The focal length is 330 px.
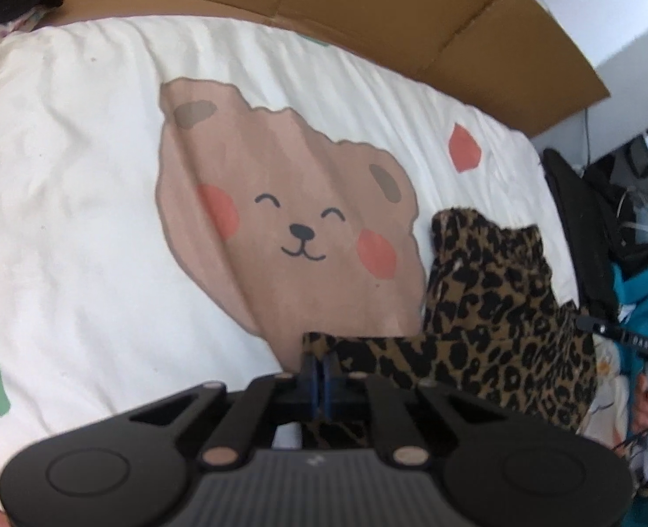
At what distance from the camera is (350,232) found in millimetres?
210

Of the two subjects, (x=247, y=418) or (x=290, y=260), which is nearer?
(x=247, y=418)

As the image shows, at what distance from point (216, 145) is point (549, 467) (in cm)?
21.4

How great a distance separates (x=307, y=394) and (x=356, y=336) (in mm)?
94

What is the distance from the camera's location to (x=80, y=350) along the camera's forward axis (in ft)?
0.384

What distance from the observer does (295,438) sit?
0.480ft

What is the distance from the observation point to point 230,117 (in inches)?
7.74

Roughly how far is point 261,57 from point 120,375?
0.250 meters

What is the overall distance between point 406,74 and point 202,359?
40.1cm

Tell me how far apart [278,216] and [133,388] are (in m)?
0.124

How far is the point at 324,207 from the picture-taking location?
0.206 meters

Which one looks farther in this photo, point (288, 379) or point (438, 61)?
point (438, 61)

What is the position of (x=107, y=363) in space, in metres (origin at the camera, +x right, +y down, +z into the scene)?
(-0.100, 0.045, 0.122)

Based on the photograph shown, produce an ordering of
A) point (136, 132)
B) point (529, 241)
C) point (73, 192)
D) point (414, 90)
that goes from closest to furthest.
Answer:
point (73, 192) → point (136, 132) → point (529, 241) → point (414, 90)

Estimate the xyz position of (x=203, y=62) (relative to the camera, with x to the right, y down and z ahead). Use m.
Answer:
(-0.089, -0.154, 0.201)

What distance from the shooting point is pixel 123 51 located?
0.170 m

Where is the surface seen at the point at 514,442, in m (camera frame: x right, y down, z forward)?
(0.043, 0.038, 0.055)

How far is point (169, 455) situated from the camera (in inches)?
2.07

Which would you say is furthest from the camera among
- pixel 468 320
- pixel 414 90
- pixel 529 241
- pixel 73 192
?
pixel 414 90

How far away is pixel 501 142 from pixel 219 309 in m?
0.400

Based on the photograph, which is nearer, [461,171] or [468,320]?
[468,320]

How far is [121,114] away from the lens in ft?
0.527

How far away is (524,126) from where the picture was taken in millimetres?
406
